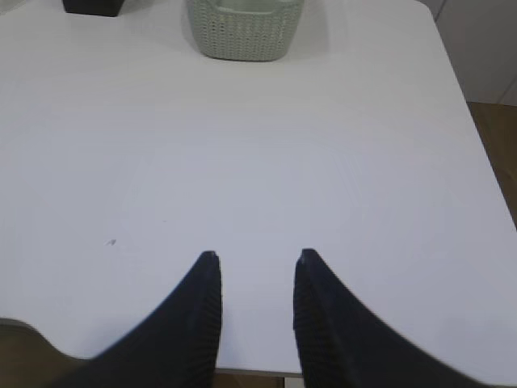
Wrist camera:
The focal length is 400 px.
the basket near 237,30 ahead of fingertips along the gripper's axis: 0.410 m
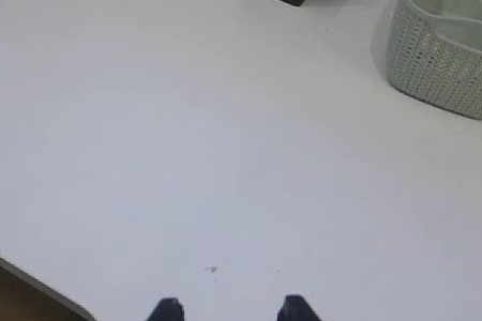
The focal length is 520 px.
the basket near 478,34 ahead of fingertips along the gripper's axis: 0.356 m
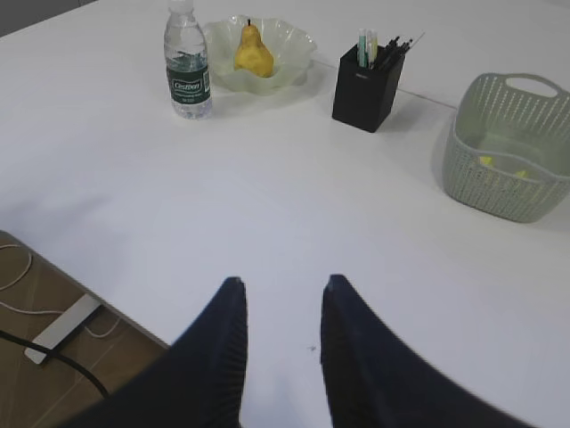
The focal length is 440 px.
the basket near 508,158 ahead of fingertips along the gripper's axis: 0.348 m
